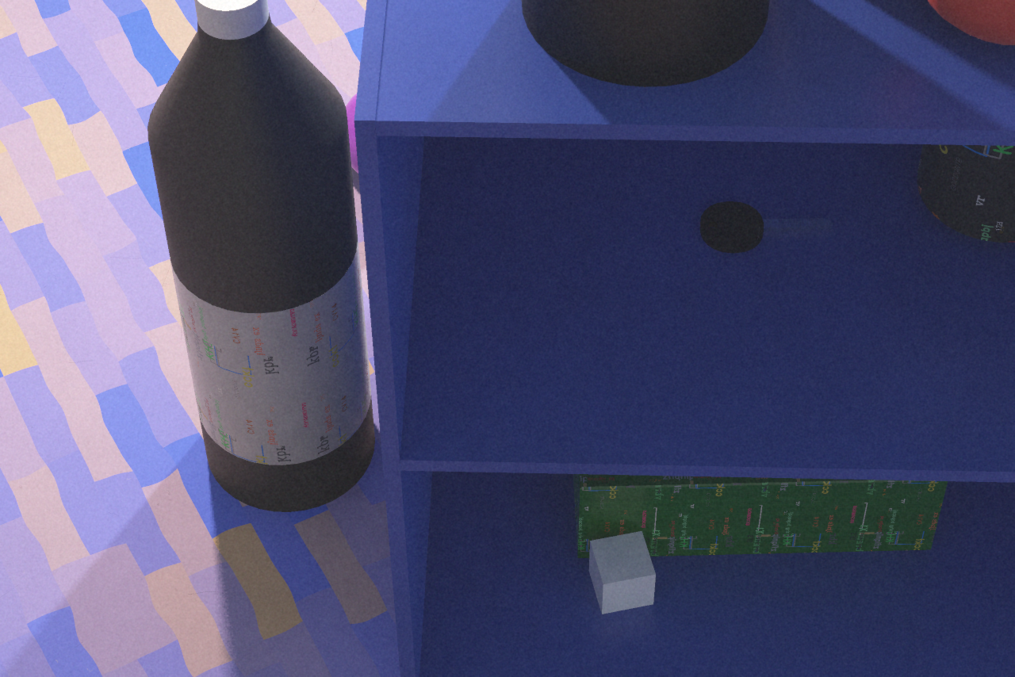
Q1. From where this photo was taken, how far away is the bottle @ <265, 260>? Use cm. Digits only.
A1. 96.9

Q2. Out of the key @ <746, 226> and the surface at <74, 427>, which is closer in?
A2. key @ <746, 226>

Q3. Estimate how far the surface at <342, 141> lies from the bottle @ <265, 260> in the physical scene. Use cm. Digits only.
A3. 6.4

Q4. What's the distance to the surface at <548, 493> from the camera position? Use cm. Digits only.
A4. 111.2

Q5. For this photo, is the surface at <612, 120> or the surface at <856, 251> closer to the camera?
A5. surface at <612, 120>

